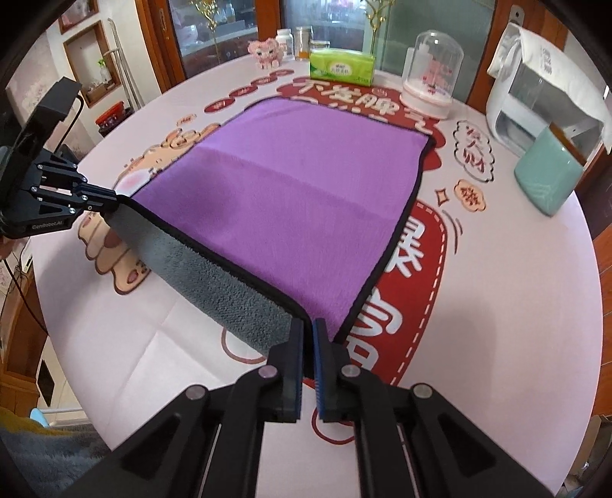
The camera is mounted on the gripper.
The spot at (330, 428) from the spot at (189, 329), distance in centimetres? Answer: Approx. 13.6cm.
which one is more distant the spot at (440, 275) or the spot at (146, 93) Answer: The spot at (146, 93).
I need the actual distance from the spot at (440, 275) to the spot at (393, 395), not the on-screen one. (in centimetres) Answer: Approx. 15.9cm.
Say how far the spot at (146, 93) is from the spot at (323, 263). (in centimetres) Answer: Approx. 171.2cm.
Is it the spot at (393, 395) or the spot at (189, 329) that's farther from the camera? Answer: The spot at (189, 329).
Between the spot at (115, 326) and the spot at (330, 428), which is at greater depth? Answer: The spot at (115, 326).
Estimate how far from the lens the spot at (323, 263) is. (in centimetres) Answer: Approx. 19.3cm.
